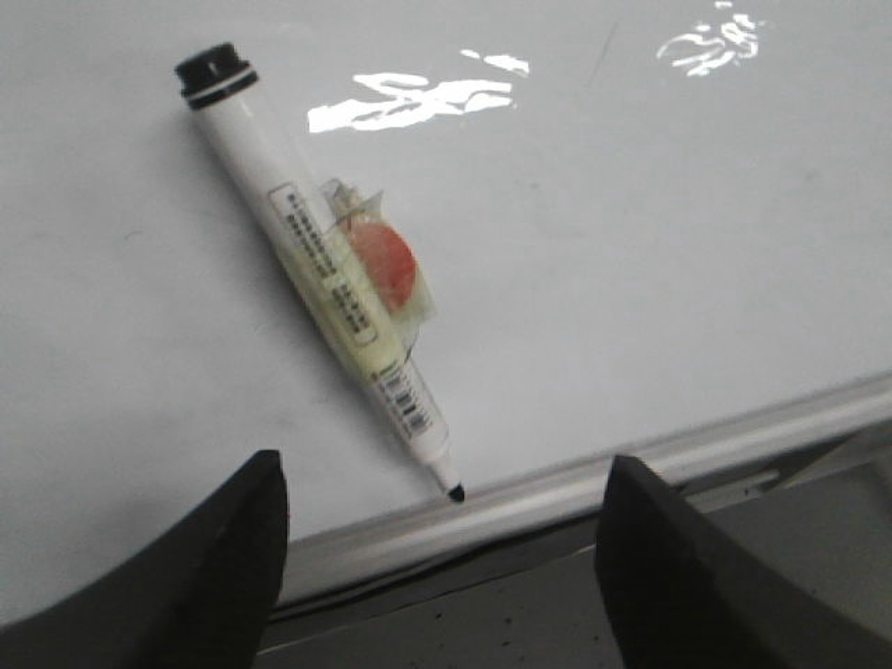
### In this camera frame, is the marker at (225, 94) above or below where the gripper is pointing, i.e. should it move up or down?
up

### I need to line up with the marker. How far sideways, in m?
left by 0.041

